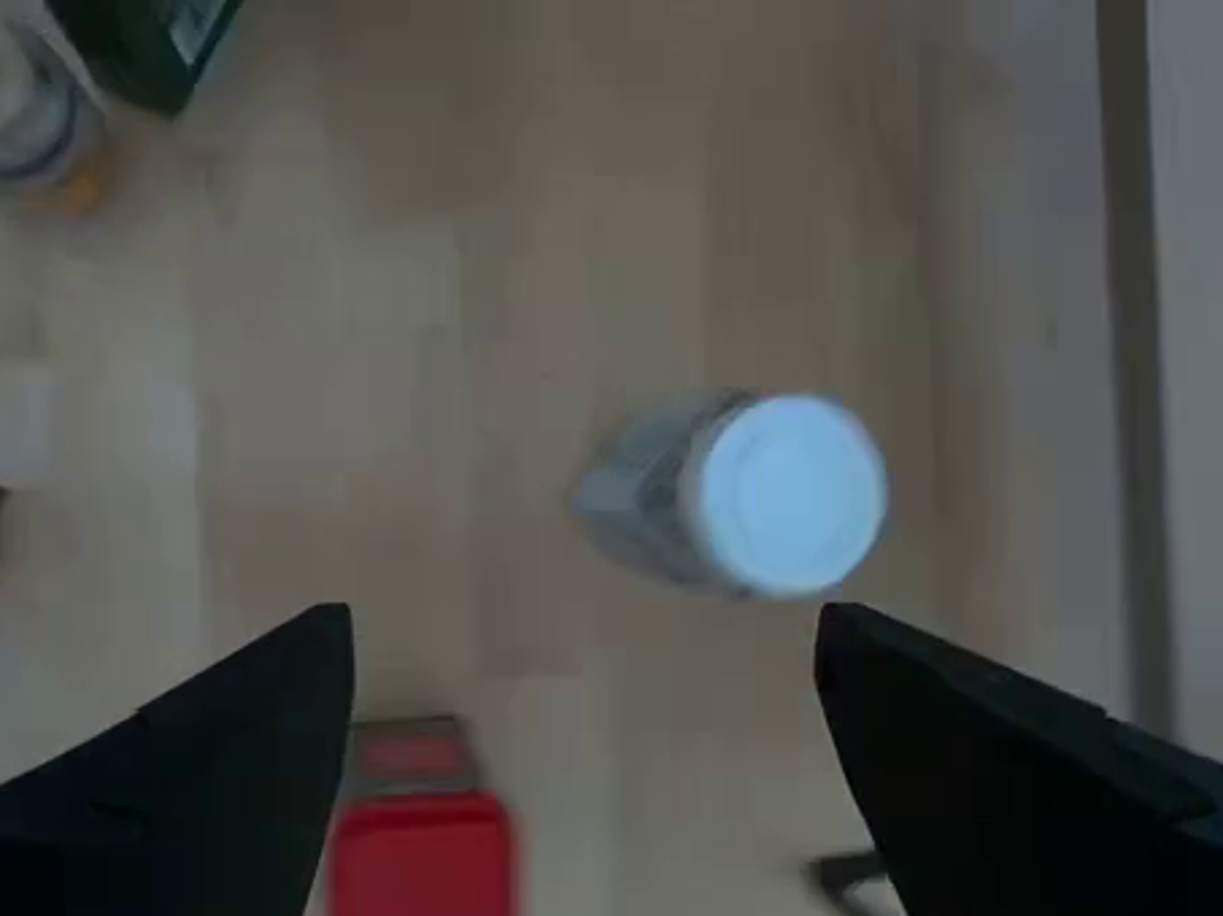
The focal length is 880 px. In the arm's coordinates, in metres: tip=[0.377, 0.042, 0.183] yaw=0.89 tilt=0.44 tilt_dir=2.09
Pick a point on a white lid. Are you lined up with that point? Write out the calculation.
White lid: pixel (786, 471)
Spot straight below the gripper: (442, 568)
Gap right in the image ≈ 0.067 m
Gap up in the image ≈ 0.026 m
Image right, in the arm's axes = (cos(yaw), sin(yaw)) = (cos(0.89), sin(0.89)) = (0.629, 0.777)
Image up, in the arm's axes = (-sin(yaw), cos(yaw)) = (-0.777, 0.629)
Move = gap right × image right + gap up × image up = 0.067 × (0.629, 0.777) + 0.026 × (-0.777, 0.629) = (0.022, 0.068) m
Goal = tip + move = (0.377, 0.042) + (0.022, 0.068) = (0.399, 0.110) m
Distance to move = √(0.022² + 0.068²) = 0.071 m
Lined up (within 0.02 m)? 0.071 ≥ 0.02, so no
